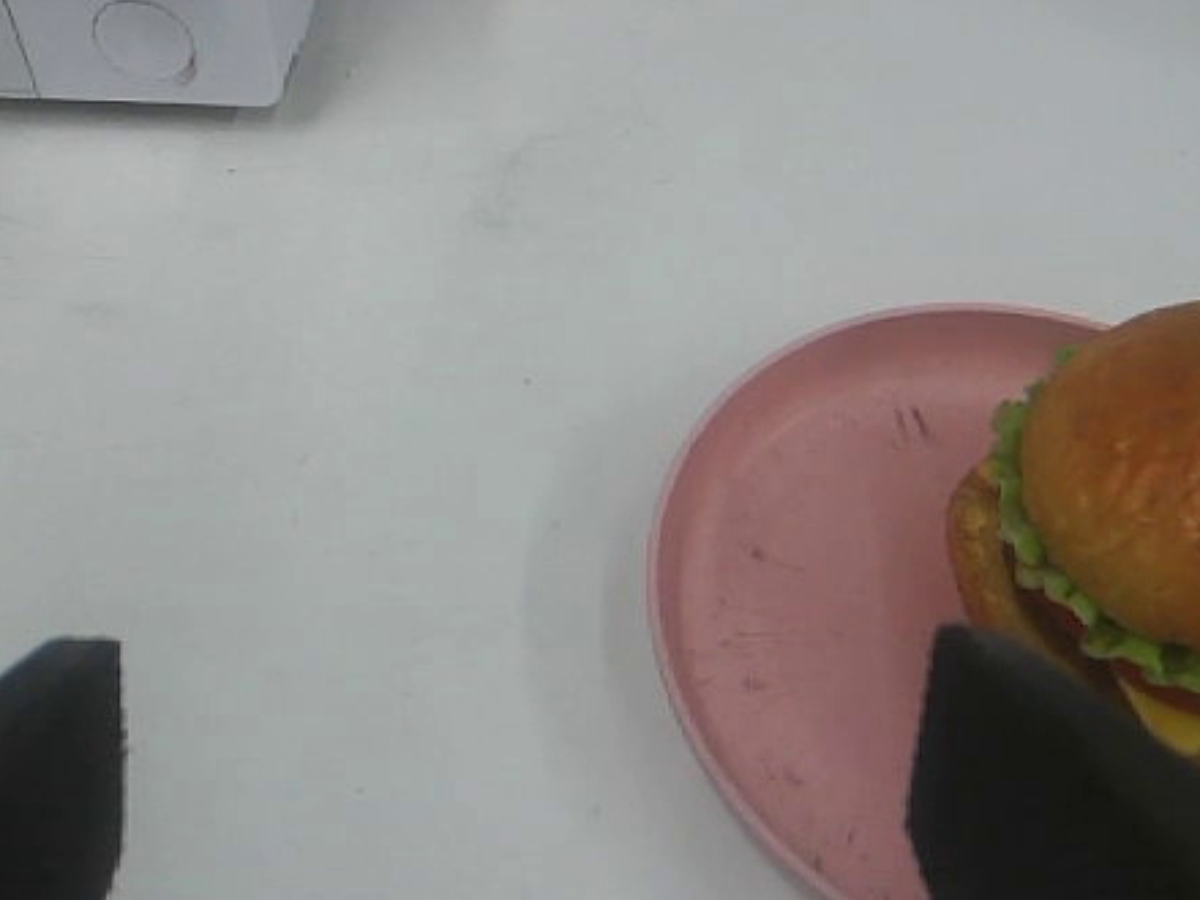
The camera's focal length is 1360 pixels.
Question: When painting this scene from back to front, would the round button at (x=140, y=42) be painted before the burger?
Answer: yes

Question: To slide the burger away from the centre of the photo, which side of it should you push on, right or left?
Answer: left

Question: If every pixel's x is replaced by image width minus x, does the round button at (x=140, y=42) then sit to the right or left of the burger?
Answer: right

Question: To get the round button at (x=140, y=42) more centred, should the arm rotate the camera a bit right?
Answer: no

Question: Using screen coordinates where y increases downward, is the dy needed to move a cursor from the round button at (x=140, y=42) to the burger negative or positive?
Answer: positive

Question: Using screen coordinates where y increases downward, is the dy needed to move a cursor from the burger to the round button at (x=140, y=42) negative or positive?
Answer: negative

